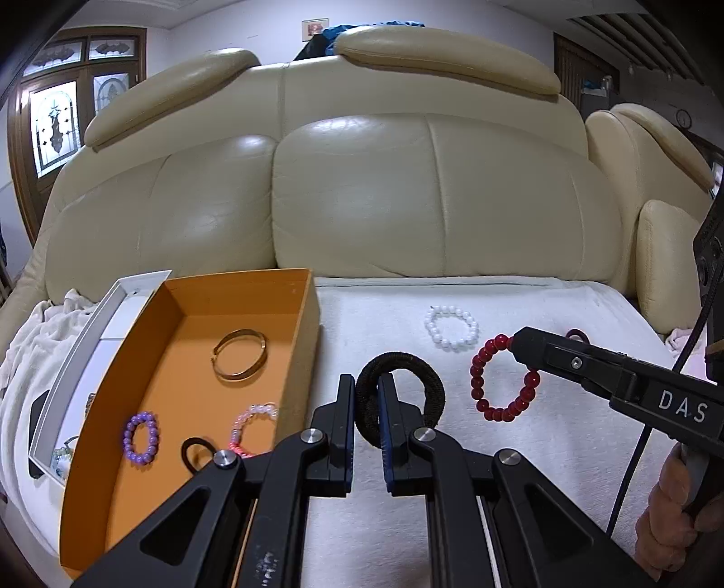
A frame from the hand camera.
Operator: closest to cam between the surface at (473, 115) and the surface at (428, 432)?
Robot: The surface at (428, 432).
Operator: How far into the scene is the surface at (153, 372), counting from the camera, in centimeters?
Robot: 25 centimeters.
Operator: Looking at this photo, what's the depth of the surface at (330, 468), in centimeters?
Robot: 7 centimeters.
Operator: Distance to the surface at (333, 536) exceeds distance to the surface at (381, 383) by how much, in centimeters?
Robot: 4 centimeters.
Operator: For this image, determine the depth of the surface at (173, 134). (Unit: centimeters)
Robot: 40 centimeters.
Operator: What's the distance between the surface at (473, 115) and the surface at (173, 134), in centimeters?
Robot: 61 centimeters.
